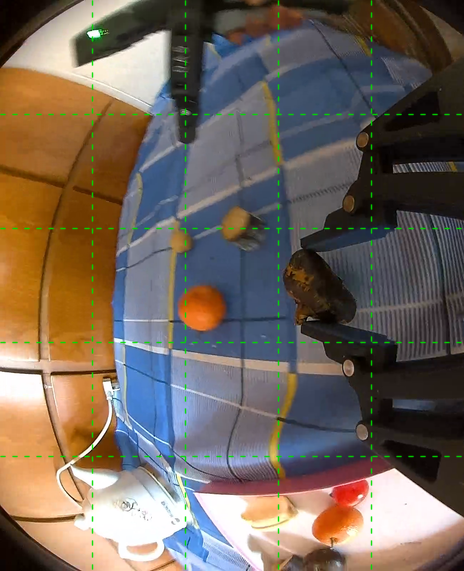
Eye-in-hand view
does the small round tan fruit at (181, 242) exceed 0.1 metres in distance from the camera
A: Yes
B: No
A

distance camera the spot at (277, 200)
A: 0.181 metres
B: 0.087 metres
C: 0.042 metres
A

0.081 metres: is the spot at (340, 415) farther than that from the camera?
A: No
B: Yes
B

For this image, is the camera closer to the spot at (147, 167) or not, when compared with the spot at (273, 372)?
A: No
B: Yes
A

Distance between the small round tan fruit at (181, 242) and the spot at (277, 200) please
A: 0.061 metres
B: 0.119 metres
B

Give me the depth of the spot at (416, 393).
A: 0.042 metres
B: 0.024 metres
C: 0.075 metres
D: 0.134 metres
A

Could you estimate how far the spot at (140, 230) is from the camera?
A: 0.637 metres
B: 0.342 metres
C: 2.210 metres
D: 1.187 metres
B

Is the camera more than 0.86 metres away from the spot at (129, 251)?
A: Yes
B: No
B

